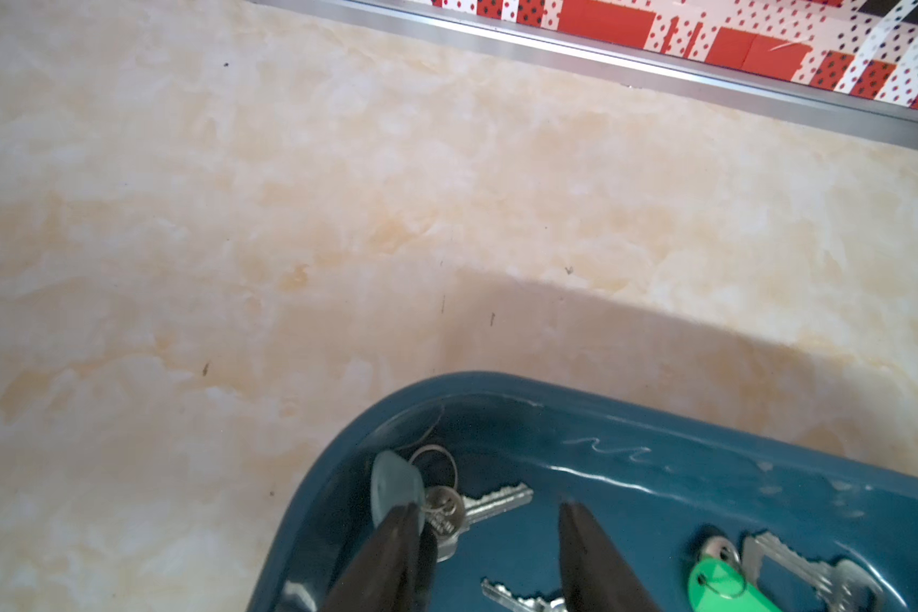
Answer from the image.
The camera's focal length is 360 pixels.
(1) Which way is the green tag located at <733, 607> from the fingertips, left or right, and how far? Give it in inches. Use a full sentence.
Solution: The lateral shift required before the jaws line up with the green tag located at <733, 607> is 3.7 inches right.
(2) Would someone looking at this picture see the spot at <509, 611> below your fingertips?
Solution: Yes.
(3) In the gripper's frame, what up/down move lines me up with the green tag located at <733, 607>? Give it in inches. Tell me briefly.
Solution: Move 2.5 inches down.
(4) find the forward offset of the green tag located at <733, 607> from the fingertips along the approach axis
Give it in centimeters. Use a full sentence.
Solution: In the gripper's forward direction, the gap from the tips to the green tag located at <733, 607> measures 1.3 centimeters.
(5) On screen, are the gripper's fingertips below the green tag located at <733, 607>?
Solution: No.
